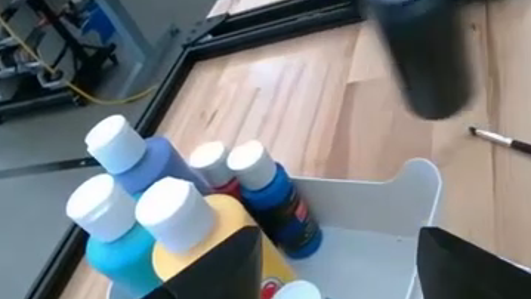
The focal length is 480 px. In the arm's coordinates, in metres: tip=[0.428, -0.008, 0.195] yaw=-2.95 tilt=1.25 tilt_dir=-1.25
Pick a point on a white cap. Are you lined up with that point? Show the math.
White cap: at (175, 215)
Going straight down, the gripper lands: below the picture
Offset right in the picture ~ -0.076 m
Offset up in the picture ~ 0.066 m
Picture right, in the arm's axes = (cos(yaw), sin(yaw)) = (cos(-2.95), sin(-2.95)) = (-0.982, -0.190)
Picture up, in the arm's axes = (-sin(yaw), cos(yaw)) = (0.190, -0.982)
Move = offset right * picture right + offset up * picture up = -0.076 * (-0.982, -0.190) + 0.066 * (0.190, -0.982) = (0.087, -0.050) m
Target = tip + move = (0.428, -0.008) + (0.087, -0.050) = (0.515, -0.058) m
Distance to move = sqrt(0.087**2 + (-0.050)**2) = 0.100 m
Lined up (within 0.02 m)? 0.100 >= 0.02, so no
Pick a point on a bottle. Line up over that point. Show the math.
Bottle: at (274, 202)
Going straight down, the gripper lands: below the picture
Offset right in the picture ~ -0.075 m
Offset up in the picture ~ 0.160 m
Picture right, in the arm's axes = (cos(yaw), sin(yaw)) = (cos(-2.95), sin(-2.95)) = (-0.982, -0.190)
Picture up, in the arm's axes = (-sin(yaw), cos(yaw)) = (0.190, -0.982)
Move = offset right * picture right + offset up * picture up = -0.075 * (-0.982, -0.190) + 0.160 * (0.190, -0.982) = (0.104, -0.143) m
Target = tip + move = (0.428, -0.008) + (0.104, -0.143) = (0.532, -0.151) m
Distance to move = sqrt(0.104**2 + (-0.143)**2) = 0.177 m
Lined up before moving (within 0.02 m)? 0.177 >= 0.02, so no
